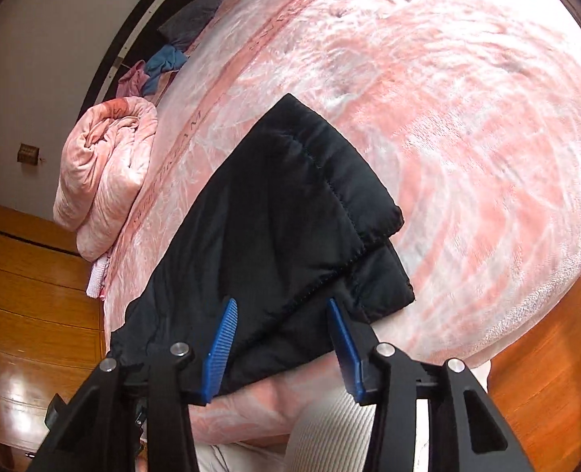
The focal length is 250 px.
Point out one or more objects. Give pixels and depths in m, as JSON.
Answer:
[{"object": "rolled pink blanket", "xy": [108, 172], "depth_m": 0.627}]

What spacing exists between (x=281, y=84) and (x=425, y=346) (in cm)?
28.9

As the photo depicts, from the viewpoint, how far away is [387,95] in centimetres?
15.2

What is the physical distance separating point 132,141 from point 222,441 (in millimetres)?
925

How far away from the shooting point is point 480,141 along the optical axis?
100mm

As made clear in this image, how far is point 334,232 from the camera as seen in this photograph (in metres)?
0.12

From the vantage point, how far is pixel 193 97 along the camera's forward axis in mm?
523

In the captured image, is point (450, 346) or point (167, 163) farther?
point (167, 163)

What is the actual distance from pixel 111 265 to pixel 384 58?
3.489 feet

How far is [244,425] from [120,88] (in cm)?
179.1

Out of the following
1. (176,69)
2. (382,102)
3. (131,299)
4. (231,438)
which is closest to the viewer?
(382,102)

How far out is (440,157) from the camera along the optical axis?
0.12 m

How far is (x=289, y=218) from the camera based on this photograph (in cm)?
14.8

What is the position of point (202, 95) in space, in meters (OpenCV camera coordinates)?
(-0.200, -0.325, 0.473)

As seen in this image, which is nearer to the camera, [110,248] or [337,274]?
[337,274]

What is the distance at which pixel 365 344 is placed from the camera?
0.08m

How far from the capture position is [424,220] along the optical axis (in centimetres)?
11.3

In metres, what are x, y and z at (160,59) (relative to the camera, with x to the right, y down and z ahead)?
(-0.721, -1.005, 0.977)
